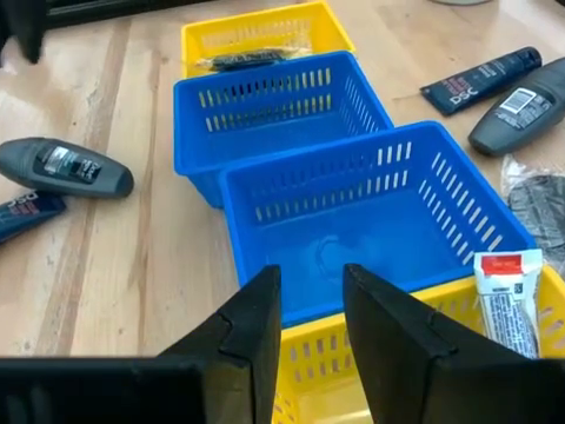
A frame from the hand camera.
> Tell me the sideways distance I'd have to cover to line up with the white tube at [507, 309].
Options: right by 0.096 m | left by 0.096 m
right by 0.096 m
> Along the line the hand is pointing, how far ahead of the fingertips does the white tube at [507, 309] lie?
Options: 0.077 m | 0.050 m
0.050 m
